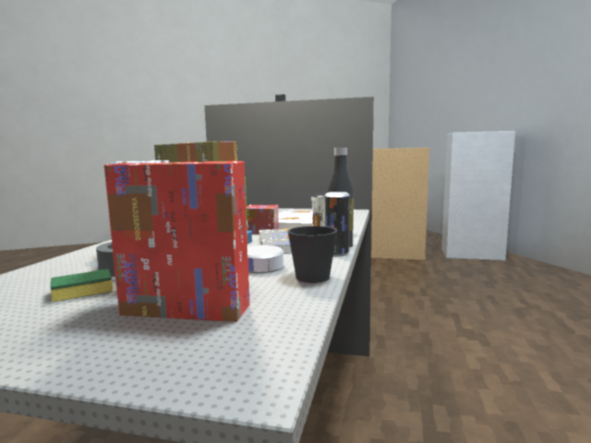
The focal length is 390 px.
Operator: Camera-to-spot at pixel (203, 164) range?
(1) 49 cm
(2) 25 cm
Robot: 1
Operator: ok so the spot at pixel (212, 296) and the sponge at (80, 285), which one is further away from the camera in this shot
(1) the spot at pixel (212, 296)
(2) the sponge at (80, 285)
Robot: 2
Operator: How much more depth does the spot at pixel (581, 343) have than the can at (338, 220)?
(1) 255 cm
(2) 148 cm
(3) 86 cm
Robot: 3
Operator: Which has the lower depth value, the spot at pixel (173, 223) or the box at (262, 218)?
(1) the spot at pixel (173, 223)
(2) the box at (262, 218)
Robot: 1
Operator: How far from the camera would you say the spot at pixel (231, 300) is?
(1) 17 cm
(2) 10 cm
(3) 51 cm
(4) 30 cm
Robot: 3
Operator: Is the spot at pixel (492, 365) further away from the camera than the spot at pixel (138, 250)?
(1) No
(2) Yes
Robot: 2
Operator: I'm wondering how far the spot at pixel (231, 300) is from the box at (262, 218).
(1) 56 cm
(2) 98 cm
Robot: 1
